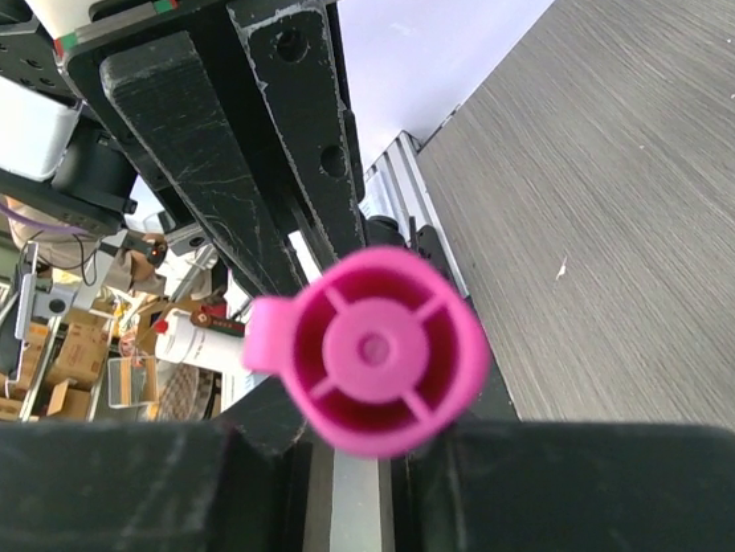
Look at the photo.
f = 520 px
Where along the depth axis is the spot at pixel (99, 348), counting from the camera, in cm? 415.8 centimetres from the camera.
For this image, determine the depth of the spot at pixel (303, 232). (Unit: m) The spot at pixel (303, 232) sits about 0.155 metres away.
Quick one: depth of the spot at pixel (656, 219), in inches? Around 16.4 inches.
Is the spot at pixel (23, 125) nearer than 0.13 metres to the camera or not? No
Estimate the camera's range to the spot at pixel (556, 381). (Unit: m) I'd say 0.440 metres.
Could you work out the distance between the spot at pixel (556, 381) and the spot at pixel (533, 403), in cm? ~2.9 centimetres
